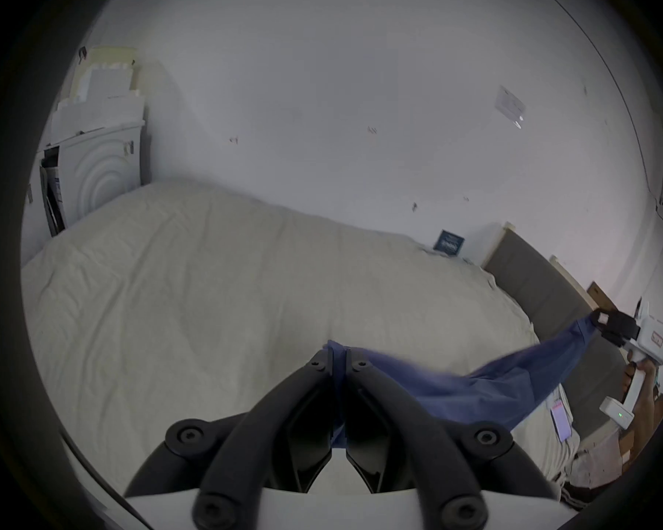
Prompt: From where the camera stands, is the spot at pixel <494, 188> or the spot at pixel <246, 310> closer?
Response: spot at pixel <246, 310>

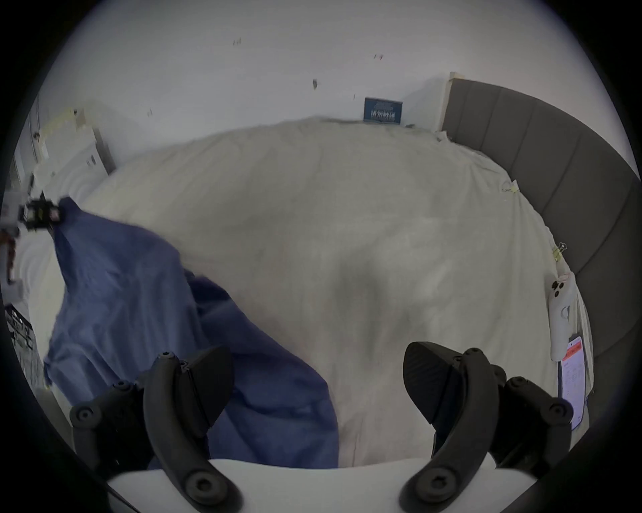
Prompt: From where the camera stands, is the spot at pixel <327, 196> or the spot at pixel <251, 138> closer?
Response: spot at pixel <327, 196>

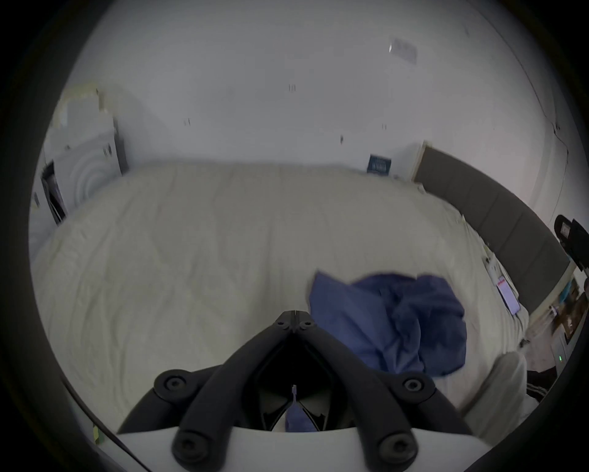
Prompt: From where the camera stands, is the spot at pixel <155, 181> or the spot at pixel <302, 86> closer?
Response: spot at pixel <155, 181>

